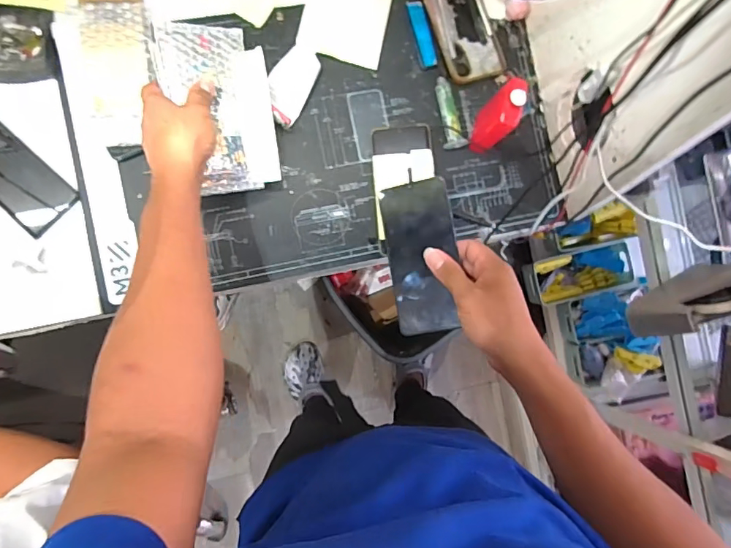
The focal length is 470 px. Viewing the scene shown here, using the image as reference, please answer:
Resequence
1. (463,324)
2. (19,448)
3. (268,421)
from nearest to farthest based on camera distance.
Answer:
(463,324)
(19,448)
(268,421)

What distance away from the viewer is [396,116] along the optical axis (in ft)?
1.977

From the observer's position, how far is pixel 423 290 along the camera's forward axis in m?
0.478

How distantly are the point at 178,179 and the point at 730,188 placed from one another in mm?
919

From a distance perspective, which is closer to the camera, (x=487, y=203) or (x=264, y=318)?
(x=487, y=203)

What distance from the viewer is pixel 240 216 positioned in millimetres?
574

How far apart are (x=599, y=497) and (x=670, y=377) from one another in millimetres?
578

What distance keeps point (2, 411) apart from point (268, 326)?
26.25 inches

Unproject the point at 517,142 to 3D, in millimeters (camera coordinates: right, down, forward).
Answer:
(200, -173, 618)

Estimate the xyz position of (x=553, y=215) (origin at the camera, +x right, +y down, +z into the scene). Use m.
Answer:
(0.243, -0.076, 0.607)

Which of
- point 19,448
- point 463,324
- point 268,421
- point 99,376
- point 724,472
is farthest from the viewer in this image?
point 268,421

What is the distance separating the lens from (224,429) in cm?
128.6

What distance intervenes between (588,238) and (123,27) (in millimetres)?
976

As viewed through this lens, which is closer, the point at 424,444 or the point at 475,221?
the point at 424,444

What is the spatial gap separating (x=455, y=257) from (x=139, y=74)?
1.385 ft

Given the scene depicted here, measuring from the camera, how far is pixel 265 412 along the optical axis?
4.315 feet

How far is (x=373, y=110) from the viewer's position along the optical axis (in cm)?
60.0

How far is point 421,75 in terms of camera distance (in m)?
0.606

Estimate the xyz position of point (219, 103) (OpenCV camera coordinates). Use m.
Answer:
(-0.163, -0.191, 0.523)

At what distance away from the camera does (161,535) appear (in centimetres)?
26.1

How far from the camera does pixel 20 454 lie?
53.7 centimetres

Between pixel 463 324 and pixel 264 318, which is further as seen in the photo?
pixel 264 318

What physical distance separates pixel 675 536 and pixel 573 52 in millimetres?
494
